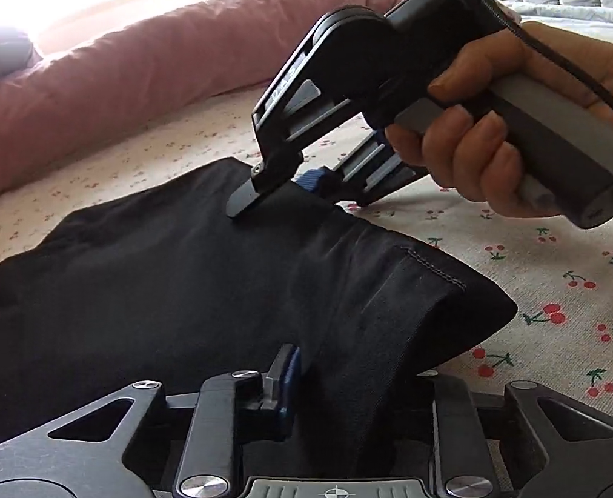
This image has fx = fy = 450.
> I'm trying to figure out if the spot at pixel 611,125 or the spot at pixel 65,42 is closer to the camera. Which?
The spot at pixel 611,125
> What's the straight distance from the spot at pixel 145,80 over to the spot at pixel 611,125, in inches?
Approximately 25.9 inches
> From the camera's point of view, which is nearer: the spot at pixel 499,185 or the spot at pixel 74,274?
The spot at pixel 499,185
> Now find how far the spot at pixel 124,338 is from the spot at pixel 499,185. Measure in inches.
Approximately 6.9 inches
